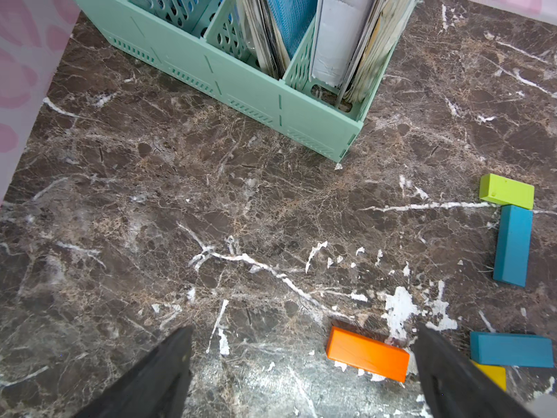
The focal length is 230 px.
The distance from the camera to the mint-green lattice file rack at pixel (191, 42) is 214 millimetres.
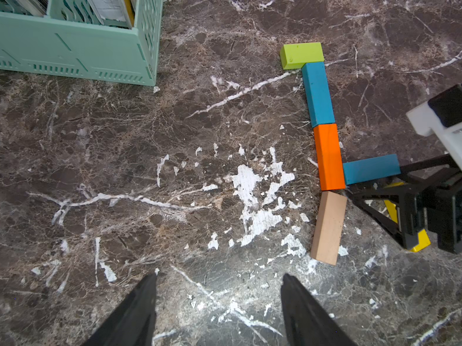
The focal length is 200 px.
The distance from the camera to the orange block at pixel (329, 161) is 279 millimetres.
